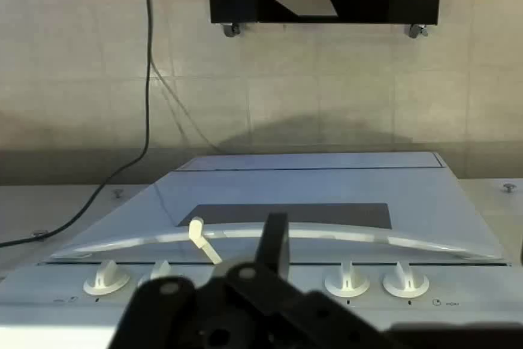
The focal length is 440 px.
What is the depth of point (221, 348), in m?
0.116
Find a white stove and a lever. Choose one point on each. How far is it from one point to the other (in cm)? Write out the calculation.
White stove: at (322, 185), depth ≈ 100.3 cm
Lever: at (204, 242), depth ≈ 62.2 cm
Offset across the image ≈ 18.0 cm
Depth offset = 100.3 - 62.2 = 38.1 cm
Distance = √(offset across the image² + depth offset²) = √(18.0² + 38.1²) = 42.1 cm
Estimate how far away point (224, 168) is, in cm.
119.1
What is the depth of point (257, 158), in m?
1.305
